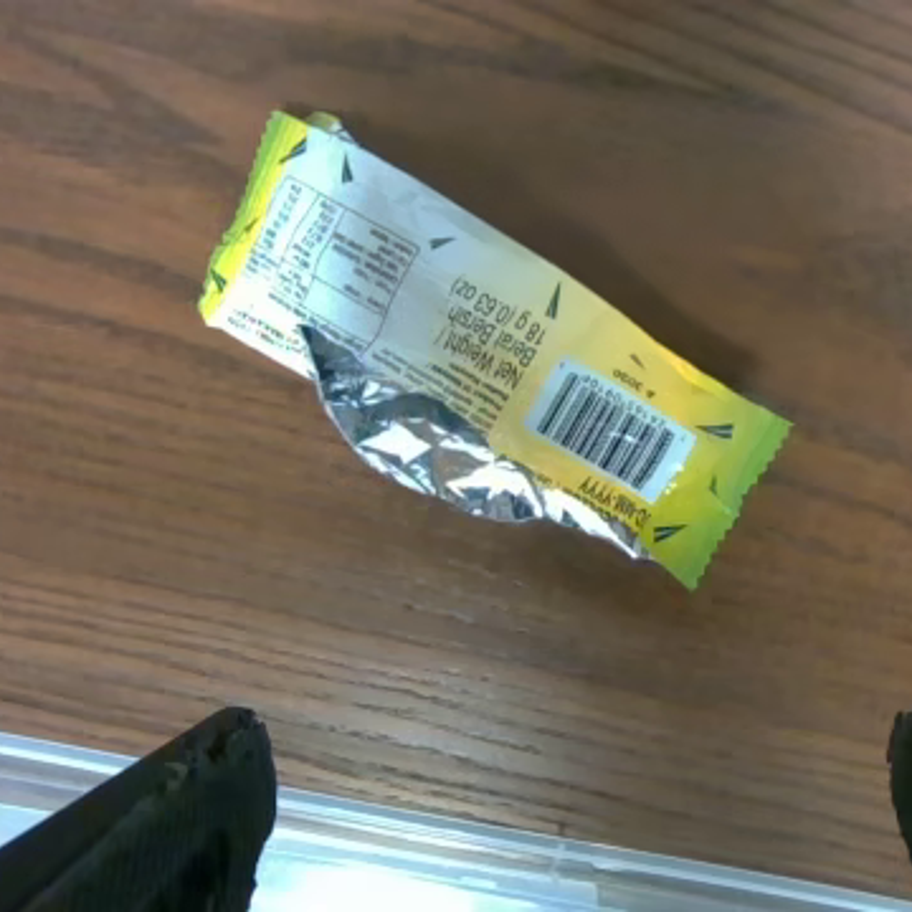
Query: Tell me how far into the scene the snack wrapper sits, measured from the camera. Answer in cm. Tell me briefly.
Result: Relative to the camera, the snack wrapper sits at a depth of 16.8 centimeters.
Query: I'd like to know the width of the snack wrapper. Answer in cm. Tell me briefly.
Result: The snack wrapper measures 5.6 centimeters across.
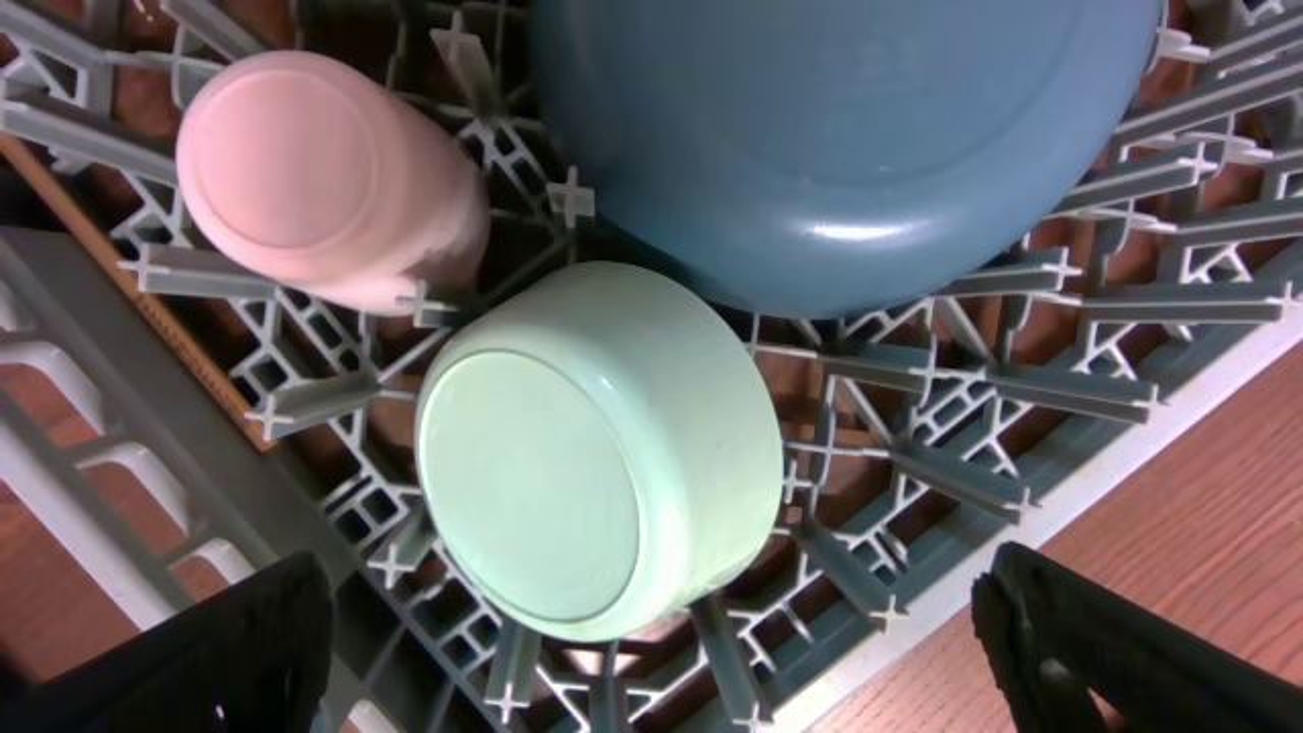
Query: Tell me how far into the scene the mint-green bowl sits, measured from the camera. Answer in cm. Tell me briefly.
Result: Relative to the camera, the mint-green bowl sits at a depth of 17.1 centimeters.
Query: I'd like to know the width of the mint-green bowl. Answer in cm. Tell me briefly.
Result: The mint-green bowl measures 10.9 centimeters across.
